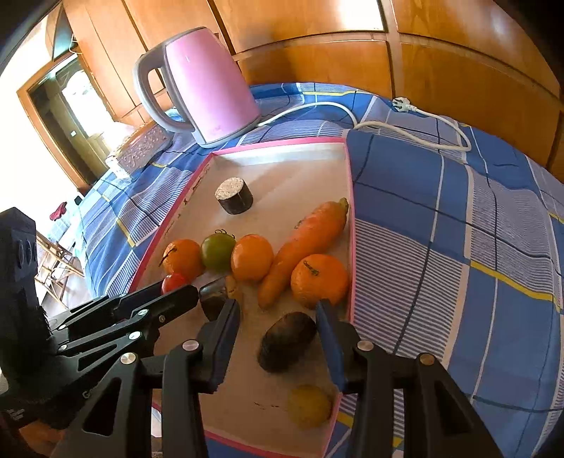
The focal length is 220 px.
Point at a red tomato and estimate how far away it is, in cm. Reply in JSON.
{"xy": [173, 282], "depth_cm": 15.1}
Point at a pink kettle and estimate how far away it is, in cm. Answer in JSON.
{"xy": [210, 94], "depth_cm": 28.8}
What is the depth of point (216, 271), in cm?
18.0
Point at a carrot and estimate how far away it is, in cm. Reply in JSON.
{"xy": [314, 234], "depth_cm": 16.0}
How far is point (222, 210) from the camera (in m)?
0.24
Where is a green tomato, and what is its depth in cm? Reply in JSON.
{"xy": [218, 245], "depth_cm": 17.2}
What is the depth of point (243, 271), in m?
0.16
